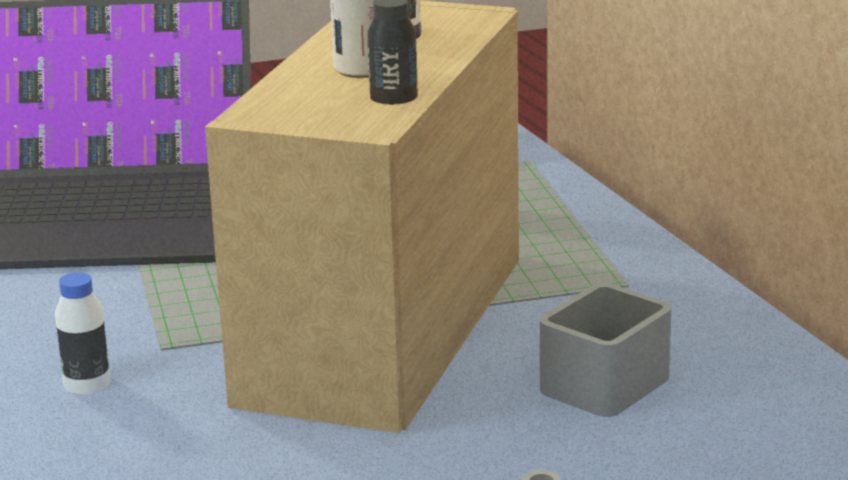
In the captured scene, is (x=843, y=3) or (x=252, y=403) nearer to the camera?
(x=252, y=403)

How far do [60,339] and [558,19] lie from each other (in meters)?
1.105

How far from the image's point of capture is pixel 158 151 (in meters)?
2.257

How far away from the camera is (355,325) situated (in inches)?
66.35

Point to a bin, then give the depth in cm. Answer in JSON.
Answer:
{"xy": [601, 363], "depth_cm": 171.7}

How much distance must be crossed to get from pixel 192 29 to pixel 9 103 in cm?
23.2

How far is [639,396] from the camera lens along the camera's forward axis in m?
1.763

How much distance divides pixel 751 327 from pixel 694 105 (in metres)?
0.547

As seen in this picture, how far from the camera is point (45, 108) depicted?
7.423ft

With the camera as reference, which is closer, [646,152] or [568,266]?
[568,266]

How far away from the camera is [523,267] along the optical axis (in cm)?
202.3

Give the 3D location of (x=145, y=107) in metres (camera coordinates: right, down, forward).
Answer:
(-0.328, -0.156, 2.263)

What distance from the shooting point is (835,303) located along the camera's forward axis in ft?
7.120

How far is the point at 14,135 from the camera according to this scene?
2259 mm

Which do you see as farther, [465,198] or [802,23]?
[802,23]

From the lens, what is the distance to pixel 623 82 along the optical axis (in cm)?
253.4

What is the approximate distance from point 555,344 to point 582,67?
37.55 inches

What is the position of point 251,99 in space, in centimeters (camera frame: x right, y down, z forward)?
(-15.4, -12.5, 171.1)
